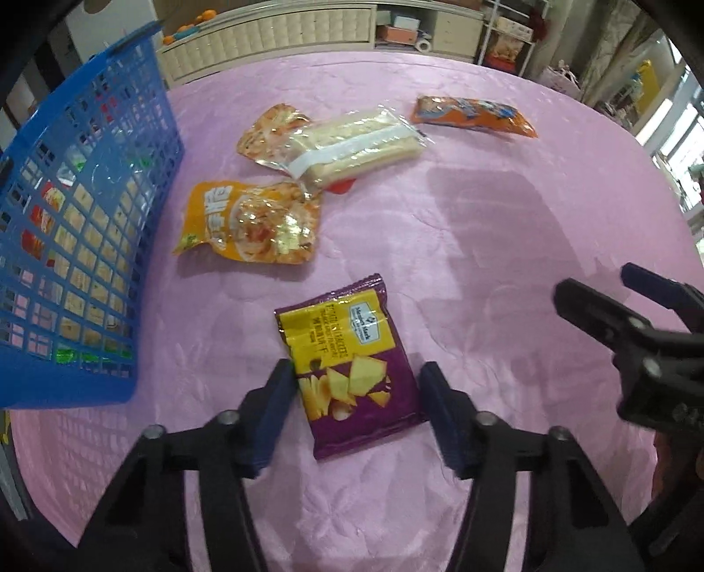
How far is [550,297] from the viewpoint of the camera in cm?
13.9

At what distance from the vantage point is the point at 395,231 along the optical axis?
0.495 feet

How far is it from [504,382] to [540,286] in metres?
0.067

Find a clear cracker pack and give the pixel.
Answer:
[352,148]

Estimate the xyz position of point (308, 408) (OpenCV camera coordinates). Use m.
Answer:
(-0.021, 0.050, 0.112)

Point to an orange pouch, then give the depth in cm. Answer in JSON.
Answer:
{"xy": [251, 225], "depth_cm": 13.9}

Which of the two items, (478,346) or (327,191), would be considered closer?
(478,346)

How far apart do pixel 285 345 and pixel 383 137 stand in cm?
14.1

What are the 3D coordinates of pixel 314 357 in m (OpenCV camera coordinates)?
(-0.019, 0.028, 0.119)

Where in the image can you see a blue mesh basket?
[88, 211]

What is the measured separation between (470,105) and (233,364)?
0.804 ft

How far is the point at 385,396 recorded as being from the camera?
113mm

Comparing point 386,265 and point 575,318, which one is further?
point 386,265

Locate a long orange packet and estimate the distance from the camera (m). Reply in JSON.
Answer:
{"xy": [473, 117], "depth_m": 0.166}

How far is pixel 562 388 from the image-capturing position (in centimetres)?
12.1

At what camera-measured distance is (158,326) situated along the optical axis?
0.129 m

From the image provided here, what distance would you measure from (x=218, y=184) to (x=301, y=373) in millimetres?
128

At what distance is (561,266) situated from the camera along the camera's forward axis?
148 millimetres

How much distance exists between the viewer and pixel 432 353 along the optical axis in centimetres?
12.9

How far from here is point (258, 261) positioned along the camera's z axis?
0.440 feet

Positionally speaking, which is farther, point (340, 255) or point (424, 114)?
point (424, 114)
